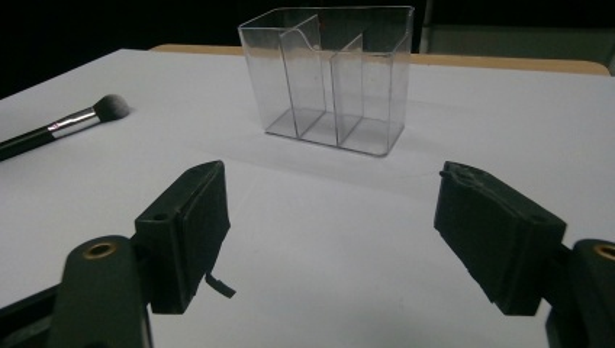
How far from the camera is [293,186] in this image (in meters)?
0.247

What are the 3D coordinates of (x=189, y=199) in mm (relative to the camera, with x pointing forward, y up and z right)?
(74, -6, -28)

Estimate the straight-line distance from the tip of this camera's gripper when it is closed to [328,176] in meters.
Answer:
0.139

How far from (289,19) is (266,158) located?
0.416 feet

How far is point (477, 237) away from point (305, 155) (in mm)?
205

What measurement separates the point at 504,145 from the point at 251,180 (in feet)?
0.678

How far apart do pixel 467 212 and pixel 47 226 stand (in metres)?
0.297

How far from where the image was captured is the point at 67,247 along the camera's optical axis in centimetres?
22.6

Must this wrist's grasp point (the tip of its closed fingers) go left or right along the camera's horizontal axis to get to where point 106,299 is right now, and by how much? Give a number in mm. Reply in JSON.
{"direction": "left", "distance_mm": 41}

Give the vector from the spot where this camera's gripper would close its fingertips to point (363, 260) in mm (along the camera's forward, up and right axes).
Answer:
(75, -45, 25)

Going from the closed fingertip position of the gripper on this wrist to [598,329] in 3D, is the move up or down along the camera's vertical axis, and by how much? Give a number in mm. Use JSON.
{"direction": "down", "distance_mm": 19}

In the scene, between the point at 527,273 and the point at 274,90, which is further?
the point at 274,90

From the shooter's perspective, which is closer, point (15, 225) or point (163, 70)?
point (15, 225)

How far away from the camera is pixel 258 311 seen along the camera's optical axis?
0.561 feet

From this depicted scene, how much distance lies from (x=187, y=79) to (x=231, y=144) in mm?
219

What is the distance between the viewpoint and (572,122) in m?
0.266

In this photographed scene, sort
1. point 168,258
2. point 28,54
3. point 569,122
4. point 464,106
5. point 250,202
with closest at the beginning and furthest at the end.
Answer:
point 168,258, point 250,202, point 569,122, point 464,106, point 28,54

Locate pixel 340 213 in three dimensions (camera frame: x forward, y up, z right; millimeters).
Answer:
(218, -28, 23)

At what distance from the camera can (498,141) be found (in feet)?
0.849

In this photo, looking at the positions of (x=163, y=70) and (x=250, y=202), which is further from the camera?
(x=163, y=70)

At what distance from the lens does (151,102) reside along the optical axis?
0.414m

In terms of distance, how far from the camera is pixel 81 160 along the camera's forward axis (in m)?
0.319

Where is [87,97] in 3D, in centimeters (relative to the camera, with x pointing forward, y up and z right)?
(45.2, 11.0, -31.7)

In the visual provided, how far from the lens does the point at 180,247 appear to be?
2.70 inches

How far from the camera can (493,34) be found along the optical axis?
54.63 inches

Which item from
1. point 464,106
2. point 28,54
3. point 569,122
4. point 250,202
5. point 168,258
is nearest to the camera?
point 168,258

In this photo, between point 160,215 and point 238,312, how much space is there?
124mm
